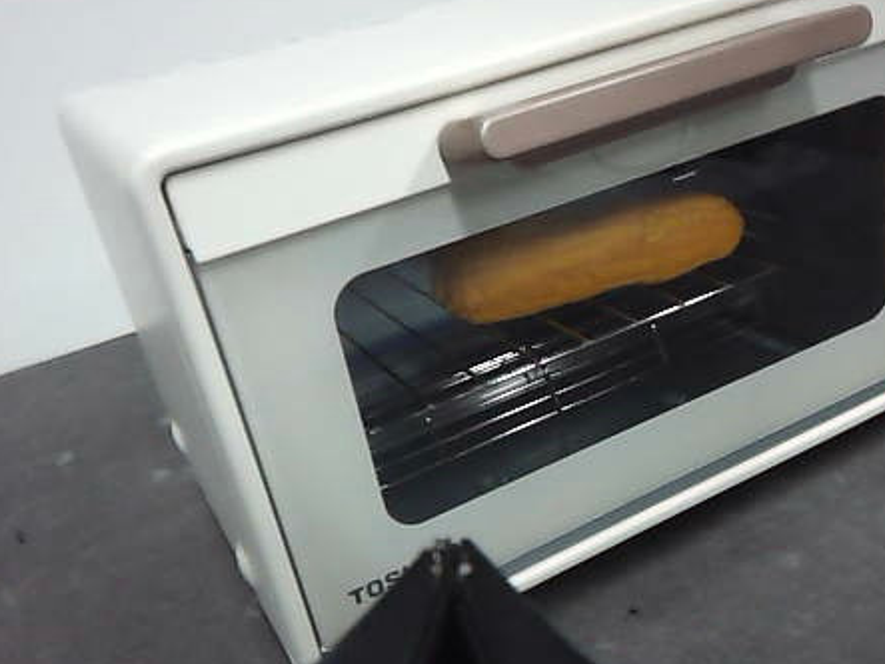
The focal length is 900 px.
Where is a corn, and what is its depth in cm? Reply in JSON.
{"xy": [592, 257], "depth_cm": 36.5}
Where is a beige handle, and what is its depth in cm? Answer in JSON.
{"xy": [654, 85], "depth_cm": 24.0}
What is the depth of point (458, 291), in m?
0.36
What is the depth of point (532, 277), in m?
0.36
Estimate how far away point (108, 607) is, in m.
0.40
